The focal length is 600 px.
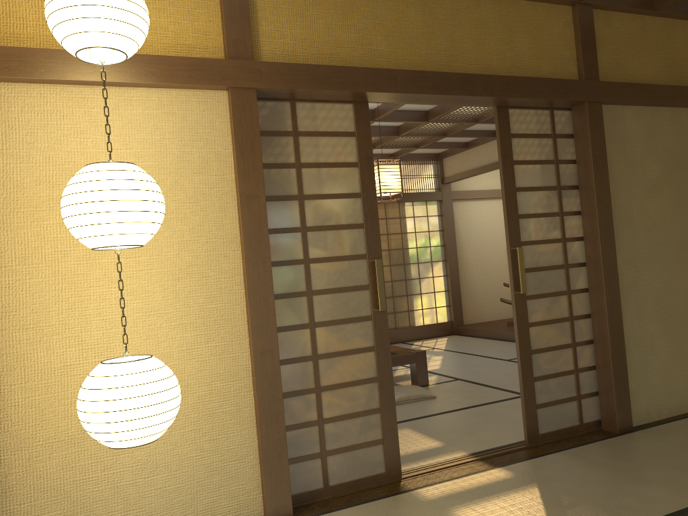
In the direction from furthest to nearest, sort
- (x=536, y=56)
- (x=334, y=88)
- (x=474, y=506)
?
(x=536, y=56)
(x=334, y=88)
(x=474, y=506)

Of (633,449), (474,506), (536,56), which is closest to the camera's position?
(474,506)

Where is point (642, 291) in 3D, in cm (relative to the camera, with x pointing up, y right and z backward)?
(-24, 210, -419)

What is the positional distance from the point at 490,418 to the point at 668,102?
8.74ft

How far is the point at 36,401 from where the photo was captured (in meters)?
2.67

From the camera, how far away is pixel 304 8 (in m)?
3.28

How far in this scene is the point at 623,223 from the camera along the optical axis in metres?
4.15

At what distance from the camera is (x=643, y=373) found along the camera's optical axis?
13.6ft

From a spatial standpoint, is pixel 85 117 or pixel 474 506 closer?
pixel 85 117

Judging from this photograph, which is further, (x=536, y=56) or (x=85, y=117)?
(x=536, y=56)

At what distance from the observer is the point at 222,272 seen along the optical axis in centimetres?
302

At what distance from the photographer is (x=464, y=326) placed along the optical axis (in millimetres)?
9617

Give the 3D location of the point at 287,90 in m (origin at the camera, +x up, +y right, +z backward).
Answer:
(0.89, -0.30, -3.17)

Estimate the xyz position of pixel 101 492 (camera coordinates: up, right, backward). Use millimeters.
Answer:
(-1085, -1122, -2752)

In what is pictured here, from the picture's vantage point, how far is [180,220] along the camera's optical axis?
9.69 feet

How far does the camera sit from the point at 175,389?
2169 millimetres

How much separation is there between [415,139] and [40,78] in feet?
20.2

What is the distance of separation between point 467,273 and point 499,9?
6.55 metres

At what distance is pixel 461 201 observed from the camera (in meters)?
10.0

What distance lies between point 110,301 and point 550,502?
2.36m

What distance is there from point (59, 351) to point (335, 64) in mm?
2052

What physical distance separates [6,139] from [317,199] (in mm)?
1554
